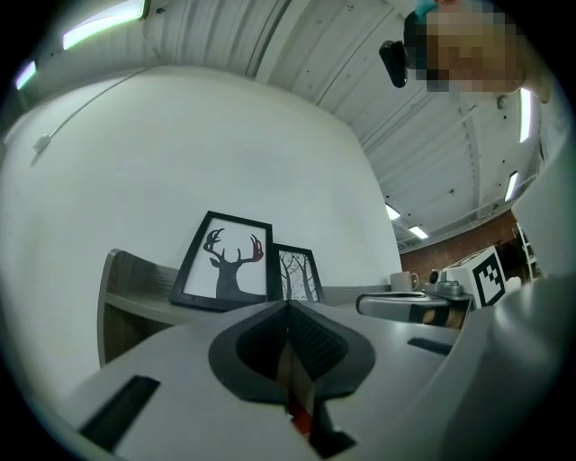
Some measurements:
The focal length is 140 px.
- what is distance of the white mug at <402, 282> to the camera
Report lengths in centimetres.
= 40.5
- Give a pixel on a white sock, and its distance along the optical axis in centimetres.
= no white sock visible
